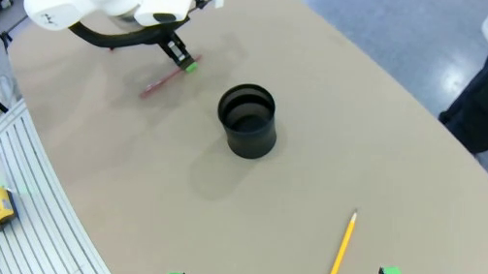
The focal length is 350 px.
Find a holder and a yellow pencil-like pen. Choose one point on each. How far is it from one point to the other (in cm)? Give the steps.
Holder: at (247, 120), depth ≈ 56.2 cm
Yellow pencil-like pen: at (339, 258), depth ≈ 51.5 cm
Gap across the image ≈ 25.6 cm
Depth gap = 56.2 - 51.5 = 4.7 cm
Distance = sqrt(gap across the image^2 + depth gap^2) = sqrt(25.6^2 + 4.7^2) = 26.0 cm
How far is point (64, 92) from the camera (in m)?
0.626
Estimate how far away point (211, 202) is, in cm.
55.2
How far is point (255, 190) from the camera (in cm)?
55.6
